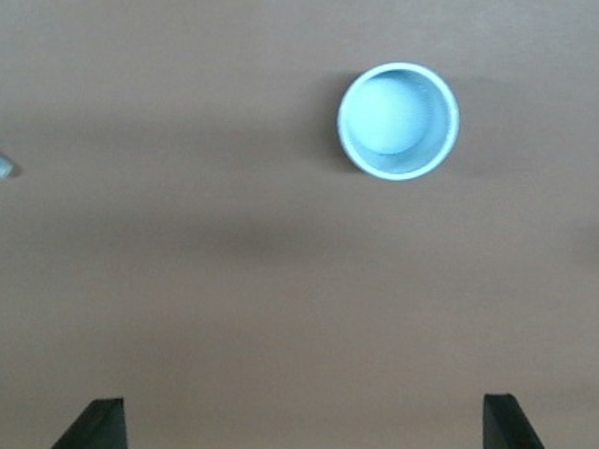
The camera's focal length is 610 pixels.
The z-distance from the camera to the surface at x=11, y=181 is 60 cm.
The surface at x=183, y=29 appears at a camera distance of 54 cm.
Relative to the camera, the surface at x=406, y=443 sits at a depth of 64 cm.
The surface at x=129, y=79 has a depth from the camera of 56 cm.
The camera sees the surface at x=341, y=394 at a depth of 63 cm.
